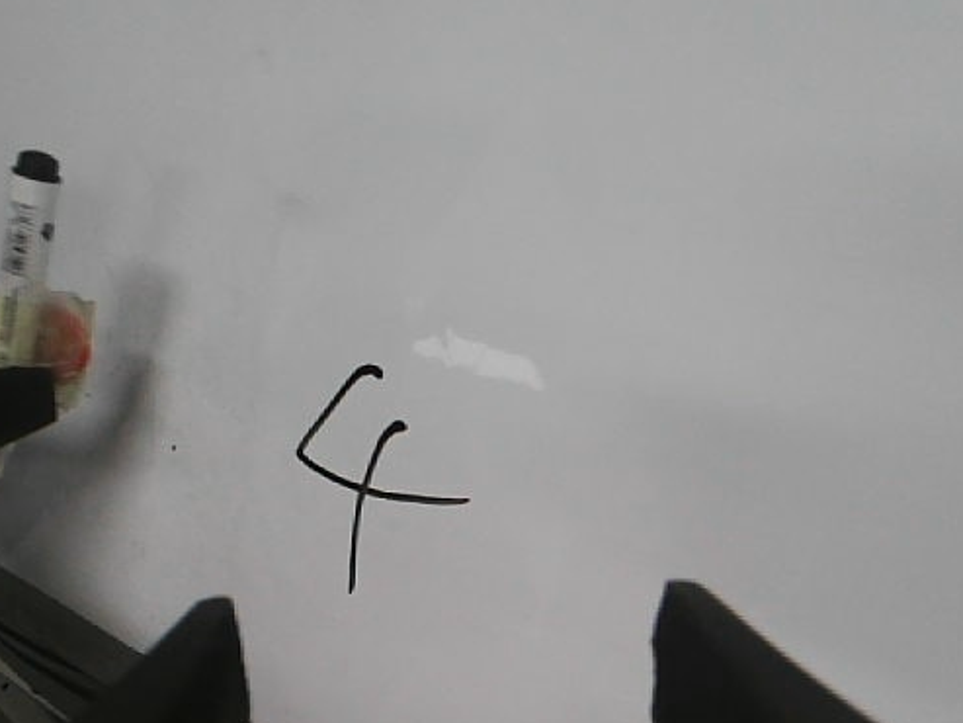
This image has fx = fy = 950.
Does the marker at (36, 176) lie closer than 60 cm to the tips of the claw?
Yes
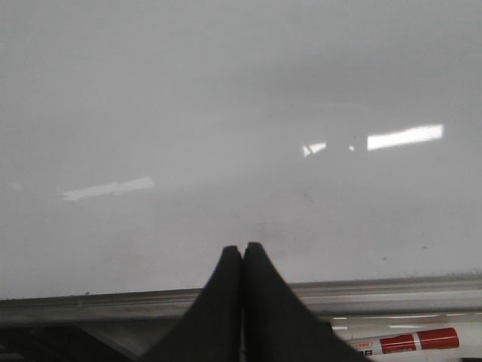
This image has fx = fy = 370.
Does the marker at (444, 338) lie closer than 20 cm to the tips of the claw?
No
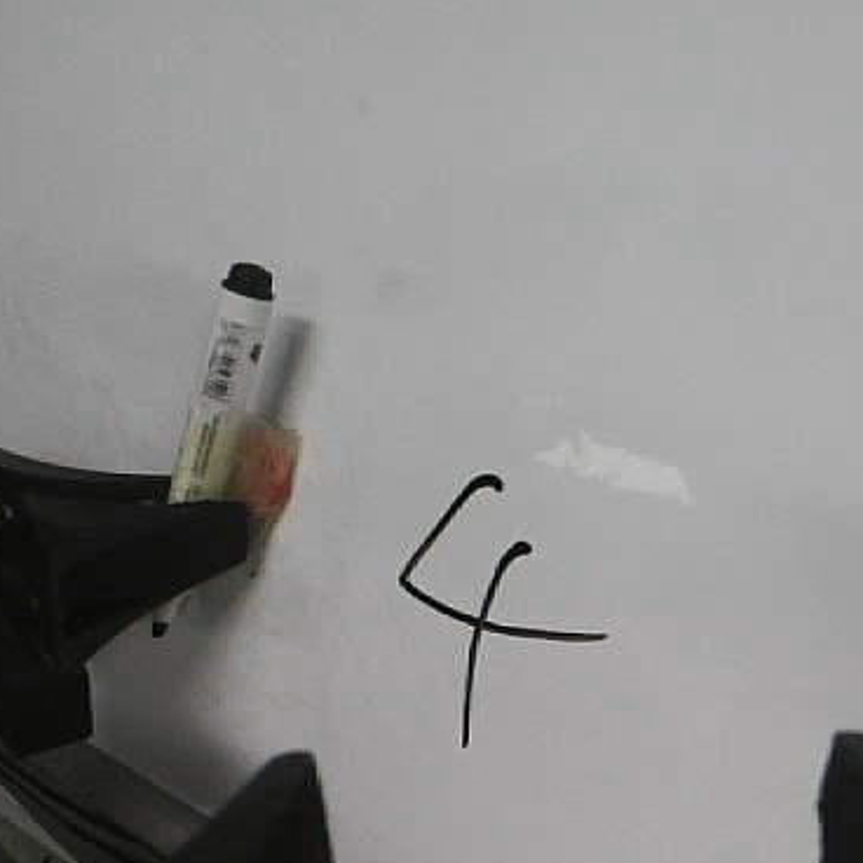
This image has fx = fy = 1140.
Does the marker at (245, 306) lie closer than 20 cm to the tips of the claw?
No
